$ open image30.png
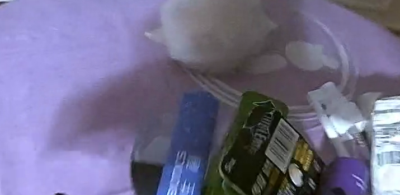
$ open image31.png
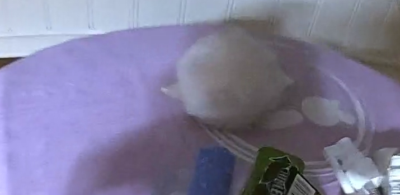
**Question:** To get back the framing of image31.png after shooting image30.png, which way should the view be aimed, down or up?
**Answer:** up

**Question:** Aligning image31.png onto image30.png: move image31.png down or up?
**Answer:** up

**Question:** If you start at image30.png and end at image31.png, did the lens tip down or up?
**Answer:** up

